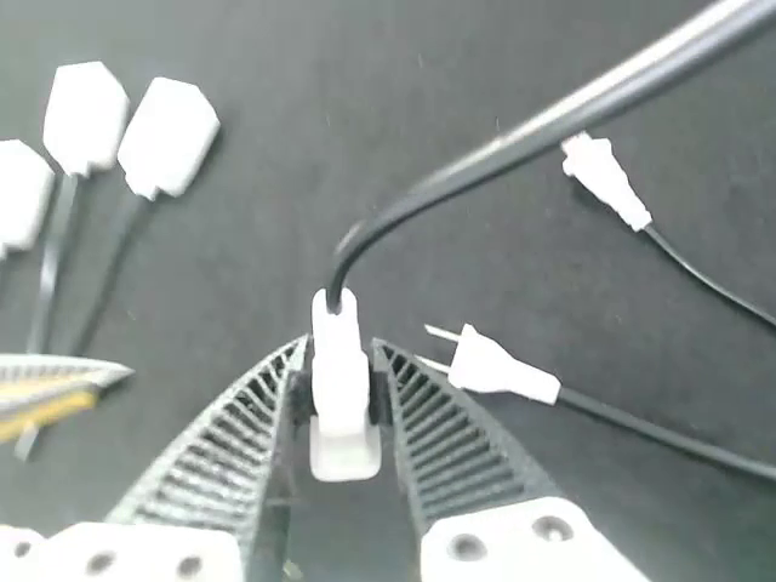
camera-relative depth of the white connector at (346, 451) versus the white plug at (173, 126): farther or closer?
Answer: Closer.
Should the white socket block at (87, 109) go left or right if it is to be horizontally centred in this photo?
Answer: Right.
Keeping the white socket block at (87, 109) where it is, which way must the white connector be moved to reach it, right or left?
Answer: Left.
To get the white plug over to the white connector, would it have to go right or left in the image?
Answer: Right.
